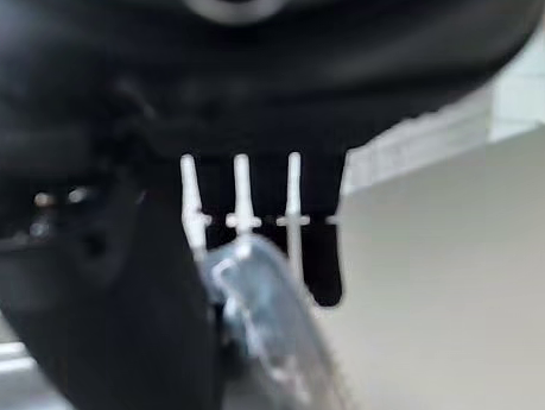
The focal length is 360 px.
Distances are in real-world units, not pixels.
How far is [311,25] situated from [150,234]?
0.144ft

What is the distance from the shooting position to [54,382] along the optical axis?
71mm

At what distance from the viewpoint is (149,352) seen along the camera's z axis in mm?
69

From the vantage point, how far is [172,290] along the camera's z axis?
71 mm

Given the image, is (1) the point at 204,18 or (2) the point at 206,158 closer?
(1) the point at 204,18

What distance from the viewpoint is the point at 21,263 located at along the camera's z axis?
0.056 m

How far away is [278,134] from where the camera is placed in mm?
66

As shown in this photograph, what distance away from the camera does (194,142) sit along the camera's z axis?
0.064 meters

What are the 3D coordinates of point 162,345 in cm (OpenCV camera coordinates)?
(-2.3, 2.9, 7.1)

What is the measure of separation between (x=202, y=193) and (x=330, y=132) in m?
0.072

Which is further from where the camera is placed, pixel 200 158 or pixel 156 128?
pixel 200 158

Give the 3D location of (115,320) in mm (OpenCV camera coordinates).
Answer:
(-29, 21, 64)

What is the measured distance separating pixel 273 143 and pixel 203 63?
0.77 inches

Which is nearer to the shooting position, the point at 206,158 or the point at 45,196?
the point at 45,196

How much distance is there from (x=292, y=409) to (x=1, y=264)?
80 millimetres

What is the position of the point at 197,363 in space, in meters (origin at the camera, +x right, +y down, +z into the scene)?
(-0.017, 0.037, 0.080)

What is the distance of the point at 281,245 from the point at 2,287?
0.090 meters

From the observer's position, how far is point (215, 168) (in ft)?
0.393

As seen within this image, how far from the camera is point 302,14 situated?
54 mm

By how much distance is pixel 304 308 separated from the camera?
10.7 cm
